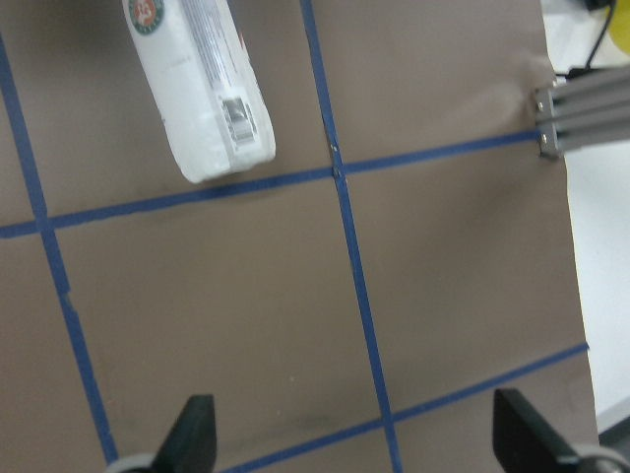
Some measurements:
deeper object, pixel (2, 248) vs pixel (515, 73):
pixel (515, 73)
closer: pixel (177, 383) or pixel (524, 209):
pixel (177, 383)
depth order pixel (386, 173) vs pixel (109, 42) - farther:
pixel (386, 173)
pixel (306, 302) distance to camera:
40 cm
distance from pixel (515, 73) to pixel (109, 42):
36 cm
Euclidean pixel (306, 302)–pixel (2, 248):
24 cm
